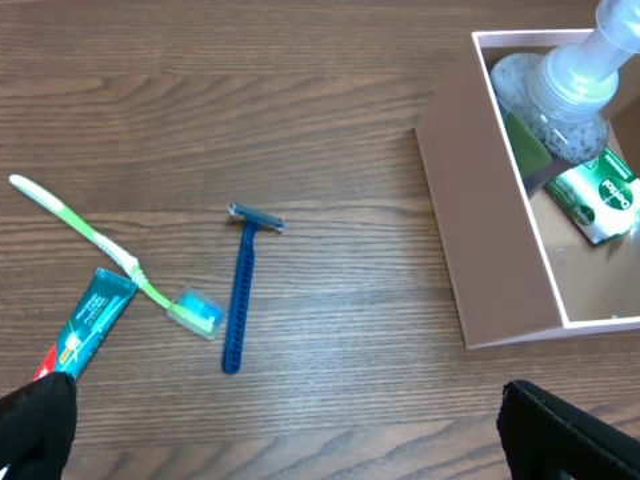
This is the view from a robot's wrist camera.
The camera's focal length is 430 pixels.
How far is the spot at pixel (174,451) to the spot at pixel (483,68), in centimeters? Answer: About 30.0 cm.
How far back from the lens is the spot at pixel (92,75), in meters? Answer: About 0.342 m.
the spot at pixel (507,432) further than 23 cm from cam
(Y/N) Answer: N.
